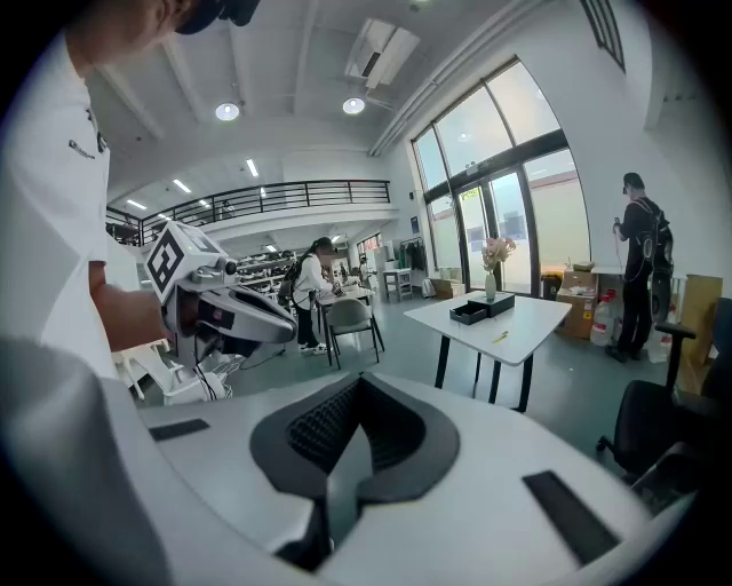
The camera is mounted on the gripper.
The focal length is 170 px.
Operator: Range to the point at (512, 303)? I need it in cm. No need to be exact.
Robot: Roughly 77 cm.
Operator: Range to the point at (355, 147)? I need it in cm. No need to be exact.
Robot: Roughly 456 cm.
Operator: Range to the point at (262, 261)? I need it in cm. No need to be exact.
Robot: Roughly 413 cm.
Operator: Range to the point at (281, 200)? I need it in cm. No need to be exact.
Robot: Roughly 419 cm.
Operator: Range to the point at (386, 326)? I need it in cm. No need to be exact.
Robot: Roughly 288 cm.
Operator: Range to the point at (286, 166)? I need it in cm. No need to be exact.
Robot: Roughly 415 cm.
